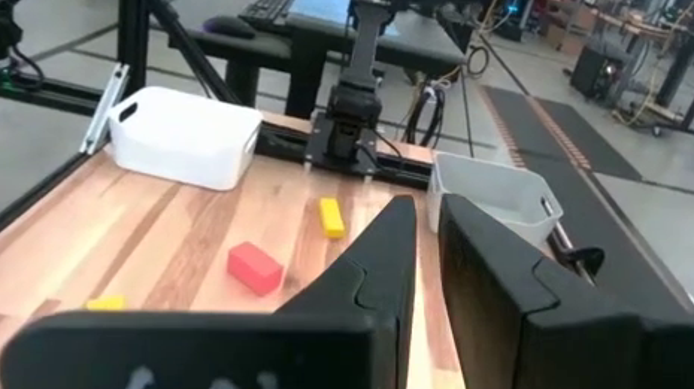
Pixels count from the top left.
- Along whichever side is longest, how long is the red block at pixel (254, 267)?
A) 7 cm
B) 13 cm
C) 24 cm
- A) 7 cm
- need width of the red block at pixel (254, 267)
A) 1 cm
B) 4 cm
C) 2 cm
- B) 4 cm
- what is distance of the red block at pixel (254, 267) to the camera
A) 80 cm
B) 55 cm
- B) 55 cm
